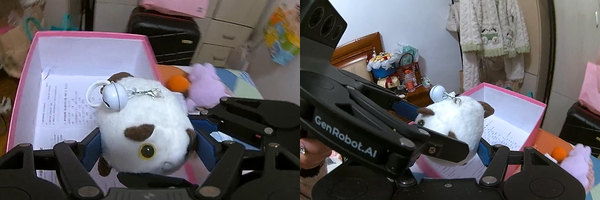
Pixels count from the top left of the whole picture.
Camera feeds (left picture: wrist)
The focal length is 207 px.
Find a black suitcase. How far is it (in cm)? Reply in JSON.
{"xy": [165, 35], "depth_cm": 94.5}
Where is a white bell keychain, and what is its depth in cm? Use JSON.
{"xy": [111, 99], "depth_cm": 13.4}
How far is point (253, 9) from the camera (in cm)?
112.5
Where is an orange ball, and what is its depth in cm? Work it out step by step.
Location: (177, 83)
Edges: (168, 80), (189, 88)
Apparent size = √((189 − 168)² + (88 − 80)²) = 22 px
True size ≈ 4.8 cm
Distance from the camera = focal length × true size / apparent size = 207 × 4.8 / 22 = 45.2 cm
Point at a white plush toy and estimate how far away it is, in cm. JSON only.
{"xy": [145, 131], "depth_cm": 12.7}
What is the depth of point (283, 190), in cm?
5.2
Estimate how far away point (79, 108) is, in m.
0.36
